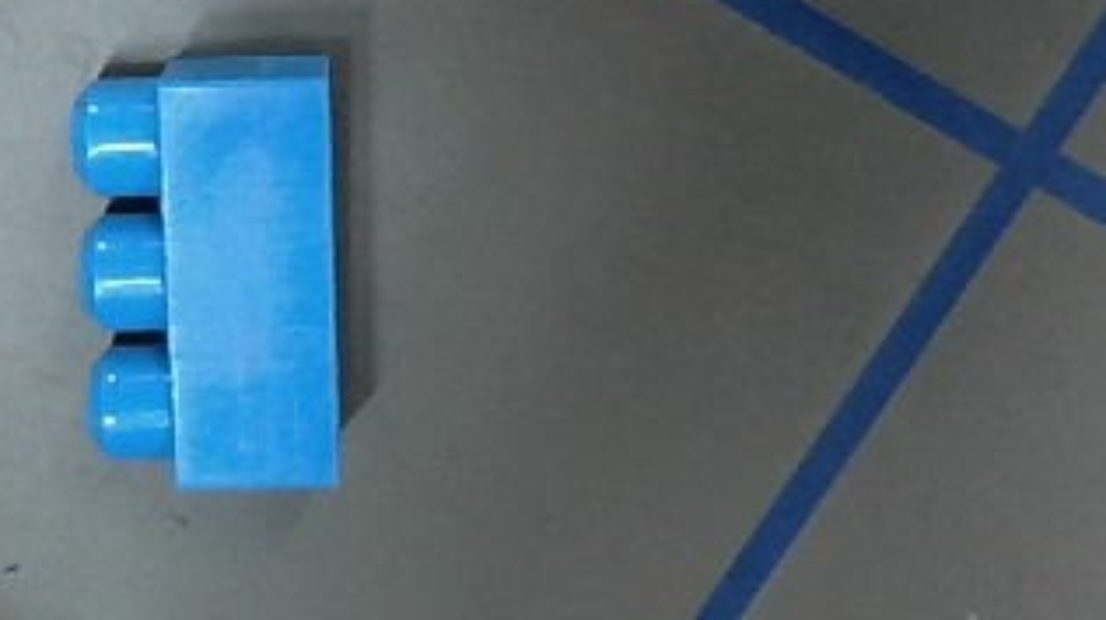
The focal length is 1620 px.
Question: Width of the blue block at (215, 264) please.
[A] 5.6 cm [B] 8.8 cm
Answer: [A]

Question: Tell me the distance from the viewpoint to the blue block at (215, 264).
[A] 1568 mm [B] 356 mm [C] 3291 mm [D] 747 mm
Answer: [B]

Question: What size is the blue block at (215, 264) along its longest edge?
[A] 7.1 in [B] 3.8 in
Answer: [B]

